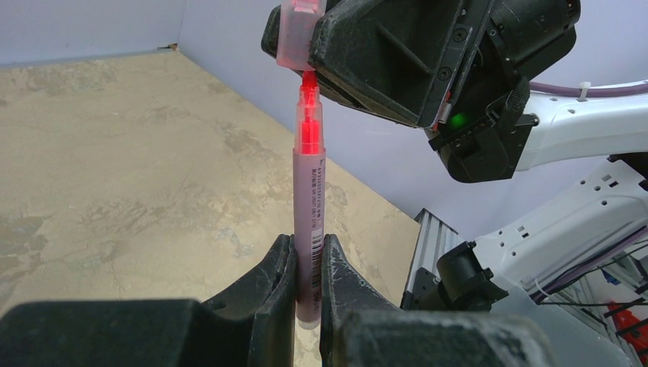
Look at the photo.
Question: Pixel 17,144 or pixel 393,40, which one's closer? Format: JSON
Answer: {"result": "pixel 393,40"}

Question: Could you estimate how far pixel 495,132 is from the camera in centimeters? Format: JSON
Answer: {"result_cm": 25.0}

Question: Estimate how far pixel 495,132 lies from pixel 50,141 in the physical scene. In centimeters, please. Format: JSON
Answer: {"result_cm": 53.6}

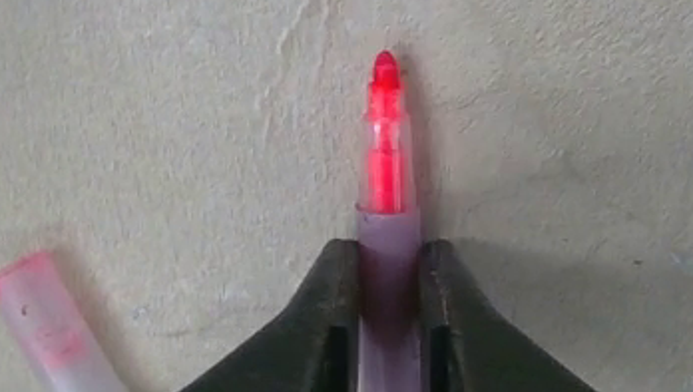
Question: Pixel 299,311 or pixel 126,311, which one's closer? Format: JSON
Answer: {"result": "pixel 299,311"}

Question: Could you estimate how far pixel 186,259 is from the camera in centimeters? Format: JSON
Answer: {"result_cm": 16.2}

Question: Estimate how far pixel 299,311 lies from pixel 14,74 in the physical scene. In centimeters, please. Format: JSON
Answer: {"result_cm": 8.0}

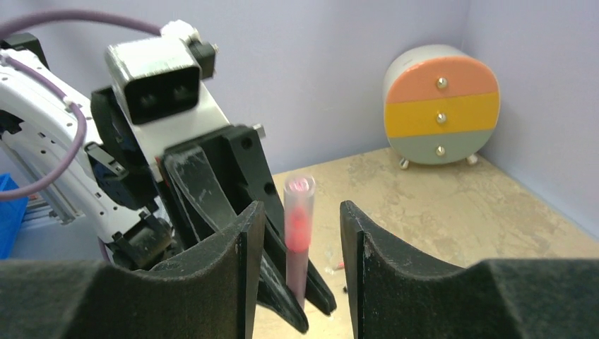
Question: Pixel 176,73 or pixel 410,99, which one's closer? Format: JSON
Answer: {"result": "pixel 176,73"}

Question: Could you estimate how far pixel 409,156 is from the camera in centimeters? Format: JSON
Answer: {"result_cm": 70.4}

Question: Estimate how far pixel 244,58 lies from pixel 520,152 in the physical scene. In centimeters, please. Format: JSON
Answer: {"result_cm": 64.7}

